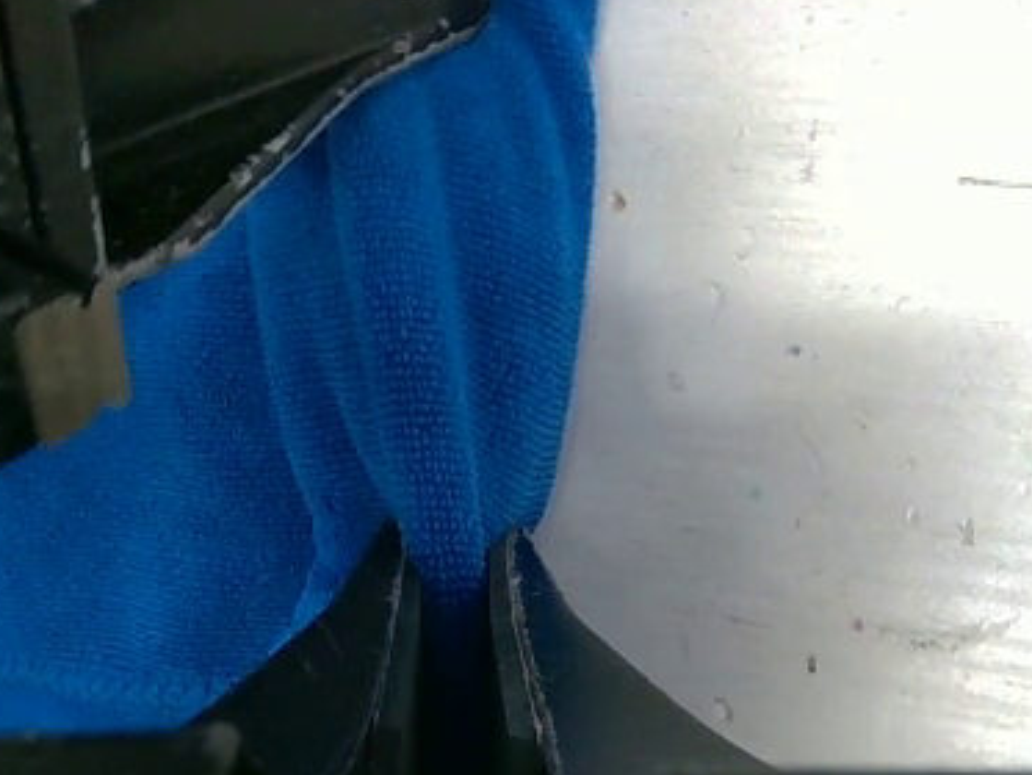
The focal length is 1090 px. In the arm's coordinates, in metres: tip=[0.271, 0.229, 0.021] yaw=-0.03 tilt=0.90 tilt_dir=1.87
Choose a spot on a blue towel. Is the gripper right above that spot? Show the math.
Blue towel: at (355, 363)
Where the gripper would land: (491, 541)
Offset right in the picture ≈ -0.010 m
Offset up in the picture ≈ 0.026 m
Picture right, in the arm's axes = (cos(yaw), sin(yaw)) = (cos(-0.03), sin(-0.03)) = (1.000, -0.030)
Picture up, in the arm's axes = (-sin(yaw), cos(yaw)) = (0.030, 1.000)
Move = offset right × picture right + offset up × picture up = -0.010 × (1.000, -0.030) + 0.026 × (0.030, 1.000) = (-0.009, 0.026) m
New position = tip + move = (0.271, 0.229) + (-0.009, 0.026) = (0.262, 0.255) m
Length of the move = √((-0.009)² + 0.026²) = 0.028 m
Lined up (within 0.02 m)? 0.028 ≥ 0.02, so no
